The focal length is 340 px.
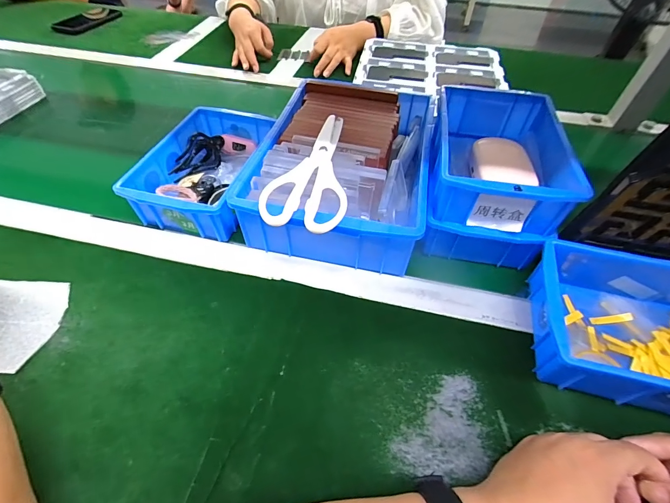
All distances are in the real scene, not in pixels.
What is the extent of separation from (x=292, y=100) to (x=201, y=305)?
299mm

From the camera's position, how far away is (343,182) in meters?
0.375

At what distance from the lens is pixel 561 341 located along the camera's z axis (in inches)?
10.74

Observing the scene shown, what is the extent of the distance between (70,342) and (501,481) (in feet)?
1.274

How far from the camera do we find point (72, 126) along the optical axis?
1.283 metres

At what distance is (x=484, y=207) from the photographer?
1.100ft

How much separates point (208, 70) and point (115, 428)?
687 mm

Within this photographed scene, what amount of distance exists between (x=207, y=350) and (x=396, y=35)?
746 millimetres

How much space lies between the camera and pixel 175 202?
0.366 meters

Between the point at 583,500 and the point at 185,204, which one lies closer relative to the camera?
the point at 583,500

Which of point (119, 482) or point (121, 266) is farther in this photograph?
point (121, 266)

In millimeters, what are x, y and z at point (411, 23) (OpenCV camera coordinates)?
(166, -495, 739)

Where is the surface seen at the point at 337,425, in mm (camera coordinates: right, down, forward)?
(3, 146, 286)

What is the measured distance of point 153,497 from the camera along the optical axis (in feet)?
0.832

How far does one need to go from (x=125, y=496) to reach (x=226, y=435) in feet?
0.257

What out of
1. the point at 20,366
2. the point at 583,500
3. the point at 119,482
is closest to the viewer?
the point at 583,500

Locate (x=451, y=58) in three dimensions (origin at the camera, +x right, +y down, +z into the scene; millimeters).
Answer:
(237, -391, 690)

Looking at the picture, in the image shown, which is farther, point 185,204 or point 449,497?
point 185,204

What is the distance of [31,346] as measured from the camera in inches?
12.88

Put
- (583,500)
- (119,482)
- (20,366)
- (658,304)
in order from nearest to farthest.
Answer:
(583,500), (119,482), (20,366), (658,304)

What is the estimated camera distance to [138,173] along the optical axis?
41.0 cm

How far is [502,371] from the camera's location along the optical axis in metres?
0.321

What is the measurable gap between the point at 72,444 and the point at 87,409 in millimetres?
27
